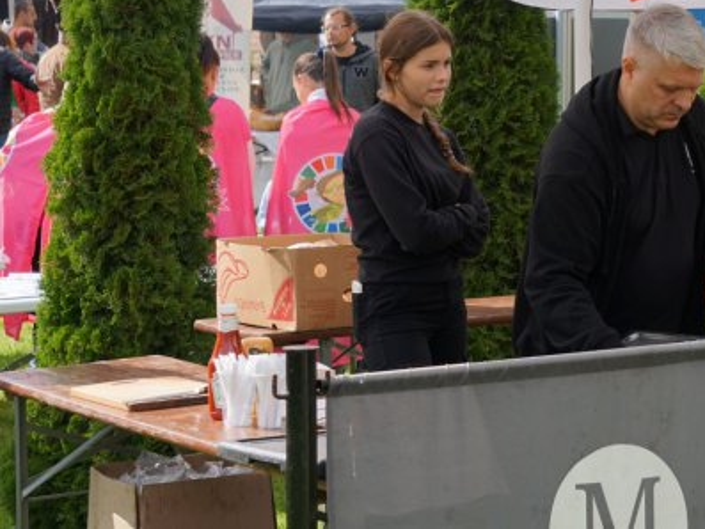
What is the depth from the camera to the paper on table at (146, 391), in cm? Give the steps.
Opposite edges: (73, 396), (206, 385)
True span parallel to the image plane ~ 36.3 cm
Span in the image = sqrt((206 - 73)**2 + (396 - 385)**2) = 133 px
Focal length ~ 2860 px
Distance = focal length * true span / span in the image = 2860 * 36.3 / 133 = 780.6 cm
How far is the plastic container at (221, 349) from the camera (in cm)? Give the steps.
Opposite edges: (234, 304), (213, 419)
True span parallel to the image plane ~ 29.2 cm
Span in the image = sqrt((234 - 213)**2 + (419 - 304)**2) = 117 px
Distance = focal length * true span / span in the image = 2860 * 29.2 / 117 = 713.8 cm
